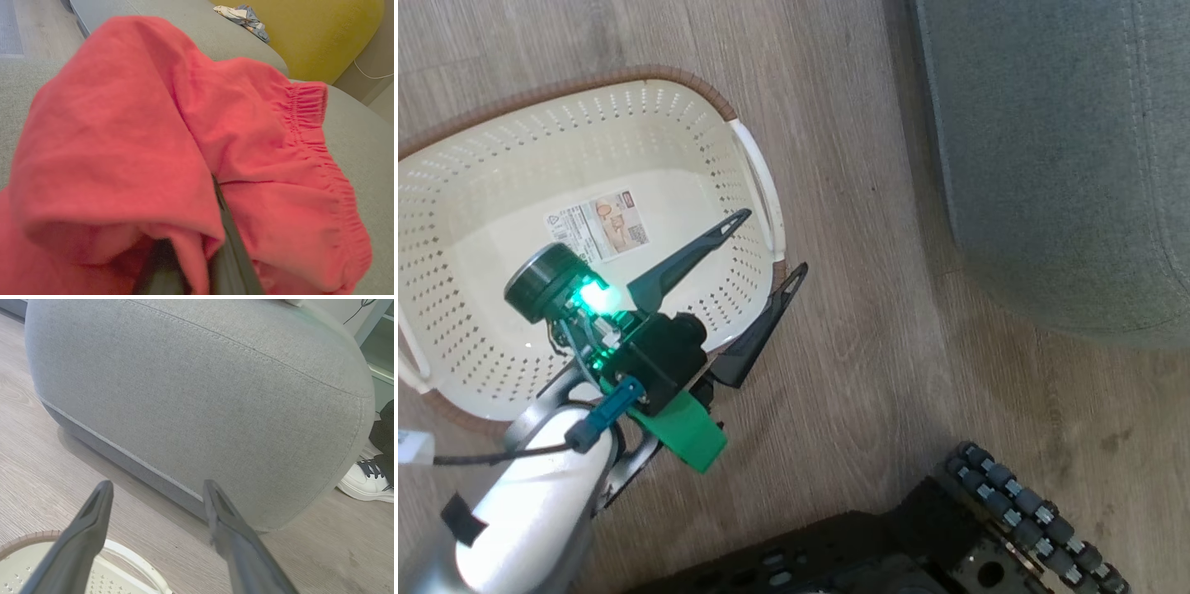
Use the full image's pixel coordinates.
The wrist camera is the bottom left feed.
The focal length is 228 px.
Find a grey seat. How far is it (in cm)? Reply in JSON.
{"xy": [194, 393], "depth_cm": 27.7}
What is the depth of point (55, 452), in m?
0.526
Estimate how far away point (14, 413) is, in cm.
58.9
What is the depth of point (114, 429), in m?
0.386
